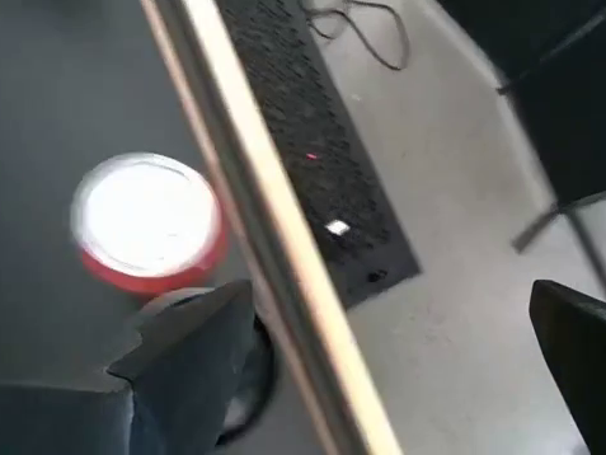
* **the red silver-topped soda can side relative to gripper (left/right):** left
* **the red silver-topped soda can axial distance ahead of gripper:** 6.9 cm
